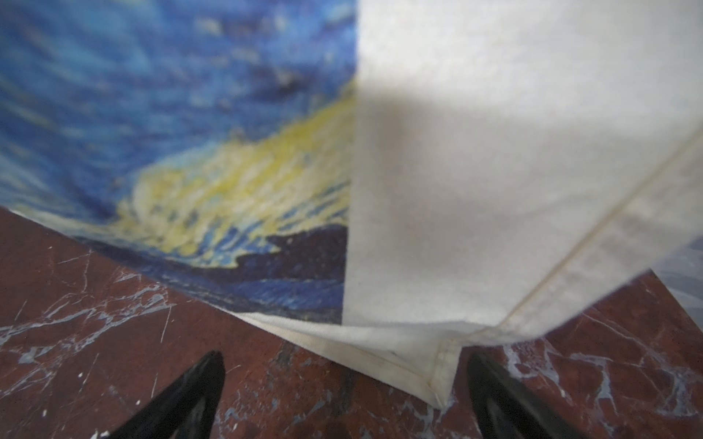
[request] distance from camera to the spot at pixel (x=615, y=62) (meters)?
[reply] 0.034 m.
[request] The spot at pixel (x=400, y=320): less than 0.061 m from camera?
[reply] No.
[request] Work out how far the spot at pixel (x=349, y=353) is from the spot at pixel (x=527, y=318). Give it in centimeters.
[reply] 10.8 cm.
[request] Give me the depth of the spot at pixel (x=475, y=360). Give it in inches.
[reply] 3.6 in.
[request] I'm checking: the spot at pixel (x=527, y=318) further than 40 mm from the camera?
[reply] Yes.
